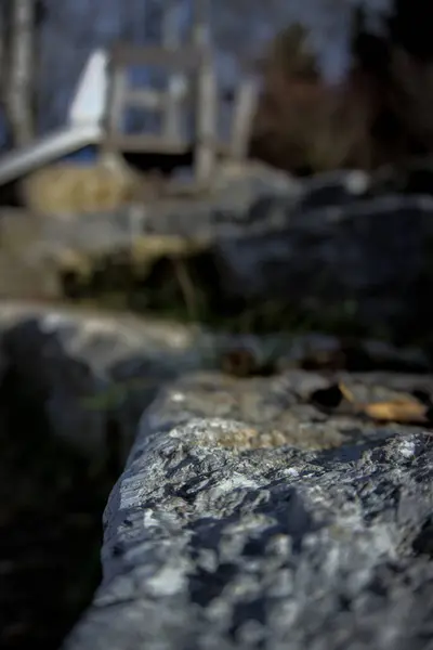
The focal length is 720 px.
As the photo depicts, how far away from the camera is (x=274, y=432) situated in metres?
0.92

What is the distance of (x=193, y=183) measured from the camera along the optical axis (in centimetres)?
567

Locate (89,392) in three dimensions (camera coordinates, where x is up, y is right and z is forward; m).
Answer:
(-0.19, -0.36, 2.02)

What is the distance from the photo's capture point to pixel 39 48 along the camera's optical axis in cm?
824

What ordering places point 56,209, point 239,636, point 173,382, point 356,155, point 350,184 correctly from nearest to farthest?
point 239,636
point 173,382
point 350,184
point 56,209
point 356,155

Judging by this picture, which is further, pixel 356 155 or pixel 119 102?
pixel 356 155

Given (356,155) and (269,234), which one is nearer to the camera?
(269,234)

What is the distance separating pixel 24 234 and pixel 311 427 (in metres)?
3.51

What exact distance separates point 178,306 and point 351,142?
271 inches

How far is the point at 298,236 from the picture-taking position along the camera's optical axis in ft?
10.0

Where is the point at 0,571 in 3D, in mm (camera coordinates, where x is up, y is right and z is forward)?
(-586, -514, 1718)

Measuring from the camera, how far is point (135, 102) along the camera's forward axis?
584 cm

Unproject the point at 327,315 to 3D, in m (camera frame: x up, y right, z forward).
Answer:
(0.03, 0.41, 2.69)

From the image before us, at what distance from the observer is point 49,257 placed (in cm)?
378

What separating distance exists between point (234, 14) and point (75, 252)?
976 centimetres

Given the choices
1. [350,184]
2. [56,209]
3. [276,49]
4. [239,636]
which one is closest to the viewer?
[239,636]

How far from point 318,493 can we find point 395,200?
249 centimetres

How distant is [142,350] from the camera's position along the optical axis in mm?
2111

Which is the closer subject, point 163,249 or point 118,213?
point 163,249

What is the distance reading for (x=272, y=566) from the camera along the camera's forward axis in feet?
1.61

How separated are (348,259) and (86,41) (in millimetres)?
8612

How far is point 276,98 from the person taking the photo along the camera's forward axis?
1077 centimetres

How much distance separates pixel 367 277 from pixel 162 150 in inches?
135
